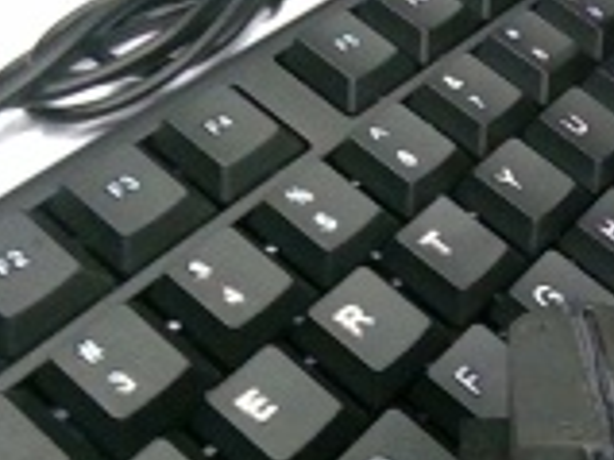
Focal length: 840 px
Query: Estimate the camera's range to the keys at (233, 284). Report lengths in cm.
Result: about 12.8 centimetres
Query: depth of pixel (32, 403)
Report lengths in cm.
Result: about 12.0 centimetres
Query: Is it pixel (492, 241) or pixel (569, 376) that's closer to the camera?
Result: pixel (569, 376)
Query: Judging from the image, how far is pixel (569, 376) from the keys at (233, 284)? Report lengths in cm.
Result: about 6.5 centimetres
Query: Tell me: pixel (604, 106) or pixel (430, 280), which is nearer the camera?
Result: pixel (430, 280)
